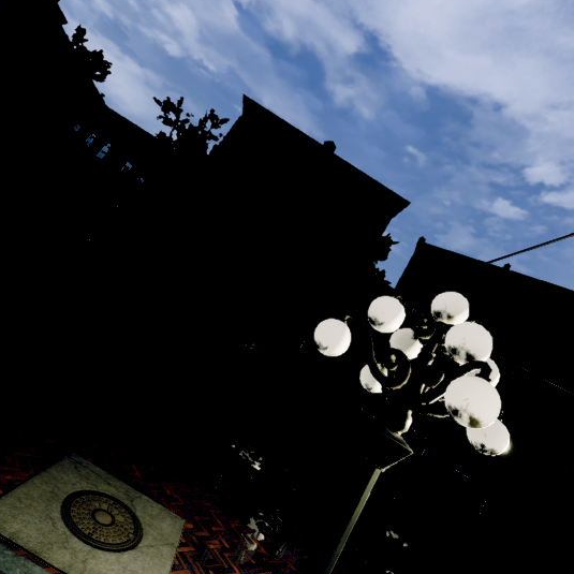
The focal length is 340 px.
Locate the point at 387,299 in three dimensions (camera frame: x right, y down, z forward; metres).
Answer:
(0.68, 0.09, 2.33)

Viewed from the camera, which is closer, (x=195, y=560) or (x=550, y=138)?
(x=195, y=560)

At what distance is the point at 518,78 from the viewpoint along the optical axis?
7832 centimetres

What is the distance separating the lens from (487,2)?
77.2m

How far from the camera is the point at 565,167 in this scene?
77.0 metres

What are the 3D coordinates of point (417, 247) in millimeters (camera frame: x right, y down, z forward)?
(8501, -2549, 22505)

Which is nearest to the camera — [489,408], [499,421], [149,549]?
[489,408]

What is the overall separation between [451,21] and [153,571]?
349 feet

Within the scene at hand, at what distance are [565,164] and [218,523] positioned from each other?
327ft

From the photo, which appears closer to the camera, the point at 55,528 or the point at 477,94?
the point at 55,528

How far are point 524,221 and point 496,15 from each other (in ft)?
149

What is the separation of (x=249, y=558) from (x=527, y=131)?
10024cm

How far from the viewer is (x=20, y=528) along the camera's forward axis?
342 cm

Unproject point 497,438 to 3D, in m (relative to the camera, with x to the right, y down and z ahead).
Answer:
(1.36, 0.98, 2.23)

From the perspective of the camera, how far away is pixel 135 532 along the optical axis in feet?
14.3

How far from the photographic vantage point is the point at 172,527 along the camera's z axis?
16.1ft

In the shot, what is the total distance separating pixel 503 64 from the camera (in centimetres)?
7865

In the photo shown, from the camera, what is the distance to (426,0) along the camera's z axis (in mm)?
79752

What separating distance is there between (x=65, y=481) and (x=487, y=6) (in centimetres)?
10787

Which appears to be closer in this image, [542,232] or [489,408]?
[489,408]

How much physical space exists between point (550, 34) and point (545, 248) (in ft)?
148

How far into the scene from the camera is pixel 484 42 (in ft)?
259

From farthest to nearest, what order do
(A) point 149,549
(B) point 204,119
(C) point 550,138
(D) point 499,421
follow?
(C) point 550,138 → (B) point 204,119 → (A) point 149,549 → (D) point 499,421
